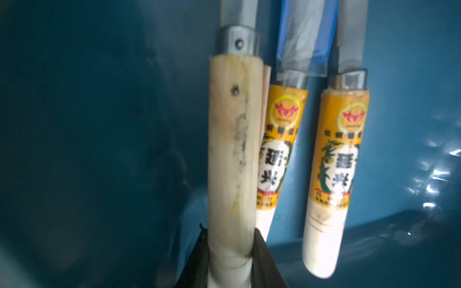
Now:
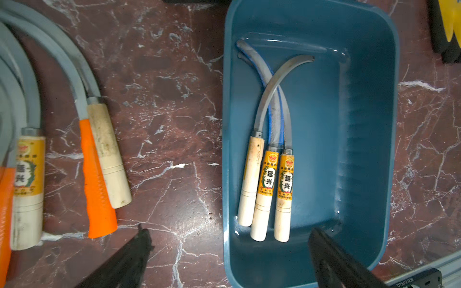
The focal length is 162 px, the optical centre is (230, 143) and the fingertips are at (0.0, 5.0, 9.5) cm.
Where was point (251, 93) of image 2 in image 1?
out of view
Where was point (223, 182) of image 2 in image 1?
out of view
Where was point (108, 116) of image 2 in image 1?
out of view
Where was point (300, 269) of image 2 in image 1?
out of view
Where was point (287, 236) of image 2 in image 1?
[330, 268]
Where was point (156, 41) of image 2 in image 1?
out of view
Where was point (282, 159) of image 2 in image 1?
[328, 107]
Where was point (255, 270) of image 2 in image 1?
out of view
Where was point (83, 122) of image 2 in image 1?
out of view
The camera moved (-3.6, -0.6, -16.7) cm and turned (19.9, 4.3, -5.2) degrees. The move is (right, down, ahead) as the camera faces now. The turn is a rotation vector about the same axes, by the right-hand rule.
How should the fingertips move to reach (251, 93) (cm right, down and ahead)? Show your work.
In image 1: out of view, so can't triangulate
Depth by eye ≈ 25.6 cm
Right of the camera ≈ 3.4 cm
Down from the camera ≈ -7.5 cm
Offset = (right, down, depth) − fingertips = (3.4, -7.5, 25.6) − (0.0, 5.0, 9.5) = (3.4, -12.5, 16.1) cm
Between the fingers? no
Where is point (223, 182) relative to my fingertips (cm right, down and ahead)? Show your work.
In image 1: out of view, so can't triangulate
Depth by eye ≈ 18.4 cm
Right of the camera ≈ -0.7 cm
Down from the camera ≈ 4.2 cm
Offset = (right, down, depth) − fingertips = (-0.7, 4.2, 18.4) − (0.0, 5.0, 9.5) = (-0.7, -0.8, 8.9) cm
Between the fingers? no
